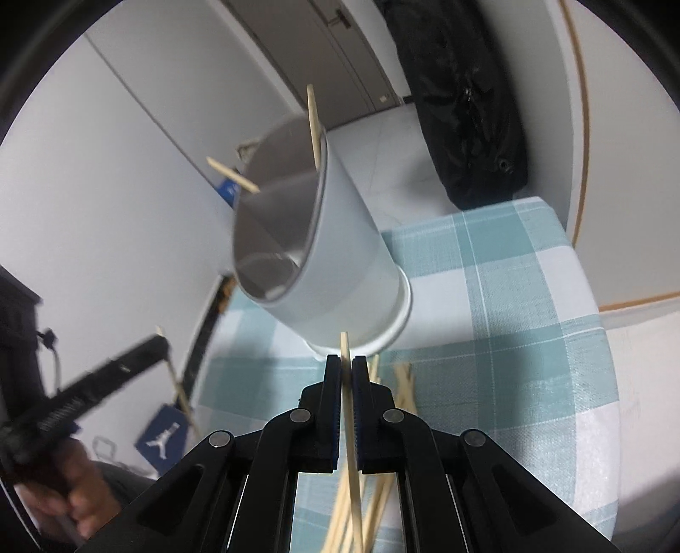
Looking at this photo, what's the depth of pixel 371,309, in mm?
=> About 202 mm from the camera.
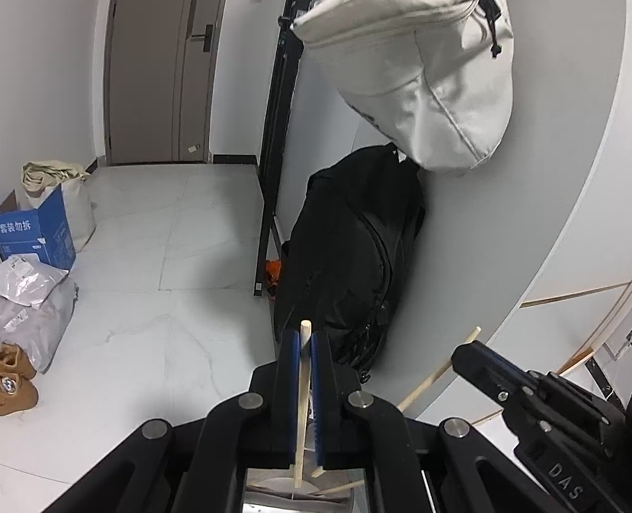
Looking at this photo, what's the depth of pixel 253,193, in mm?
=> About 1947 mm from the camera.
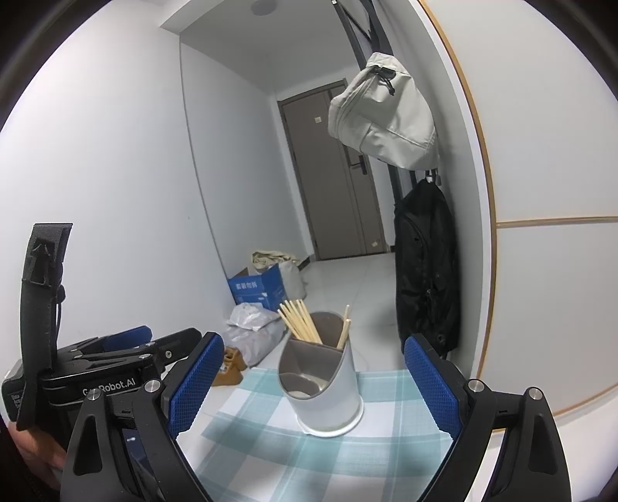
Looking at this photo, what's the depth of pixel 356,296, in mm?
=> About 1758 mm from the camera.
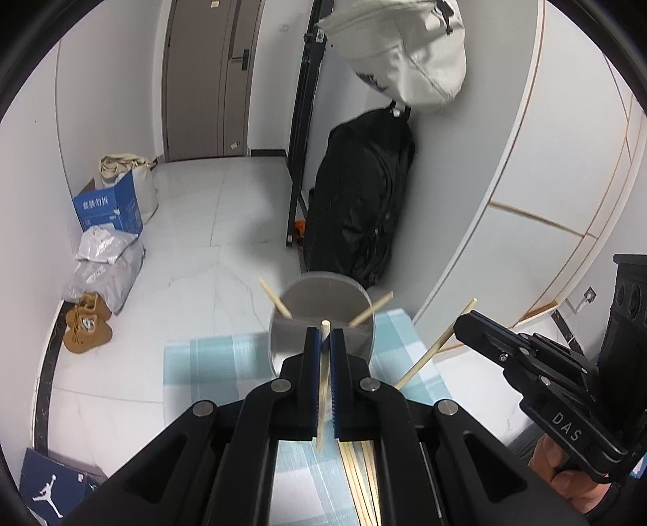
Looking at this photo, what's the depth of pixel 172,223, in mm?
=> About 1274 mm from the camera.
